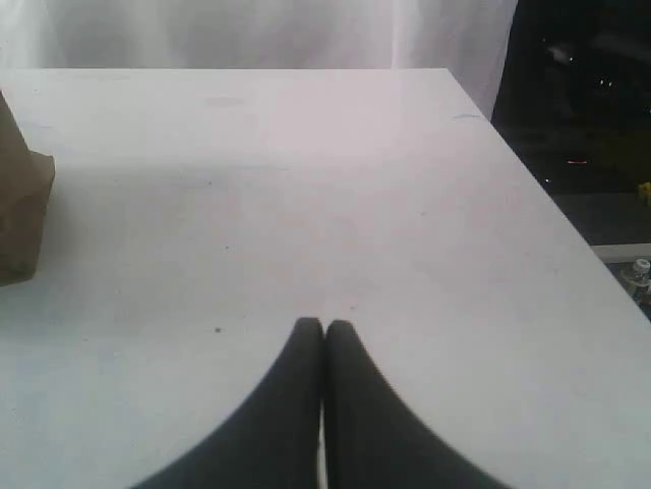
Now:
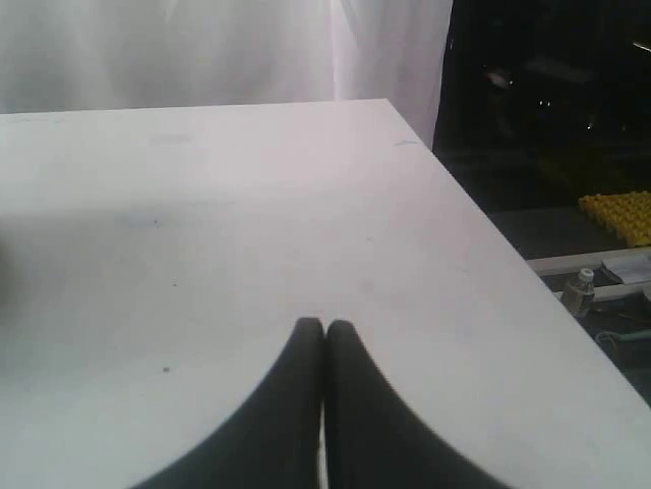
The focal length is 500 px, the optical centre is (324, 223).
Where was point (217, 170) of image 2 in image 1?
[271, 135]
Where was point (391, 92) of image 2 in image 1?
[451, 61]
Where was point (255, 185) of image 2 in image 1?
[310, 152]
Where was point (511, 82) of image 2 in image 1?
[571, 58]
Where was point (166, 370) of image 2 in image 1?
[219, 330]
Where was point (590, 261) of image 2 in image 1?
[647, 251]
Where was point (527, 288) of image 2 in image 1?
[593, 277]
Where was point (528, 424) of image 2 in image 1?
[589, 417]
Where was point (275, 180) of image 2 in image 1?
[330, 148]
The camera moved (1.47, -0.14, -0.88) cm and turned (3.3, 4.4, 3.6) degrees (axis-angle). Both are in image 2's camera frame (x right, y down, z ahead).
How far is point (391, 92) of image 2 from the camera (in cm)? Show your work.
Same point in image 1: (451, 61)
Lens distortion: small
With the camera's turn undone = (451, 61) rotated by (-3.3, -4.4, -3.6) degrees = (400, 88)
Shift in x = 400 - 391 = 9 px, too small to triangulate
Depth ≈ 83.9 cm
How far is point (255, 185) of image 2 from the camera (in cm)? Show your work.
Same point in image 1: (310, 152)
Lens distortion: small
With the camera's turn undone = (310, 152) rotated by (-3.3, -4.4, -3.6) degrees = (268, 183)
Shift in x = 268 - 255 = 13 px
Pixels from centre = 268 - 324 = -56 px
Depth = (focal length · move right - pixels from centre · move ahead) / shift = (500 · 1.47 - (-56) · (-0.88)) / 13 = (735 - 49.28) / 13 = 685.72 / 13 = 52.7 cm
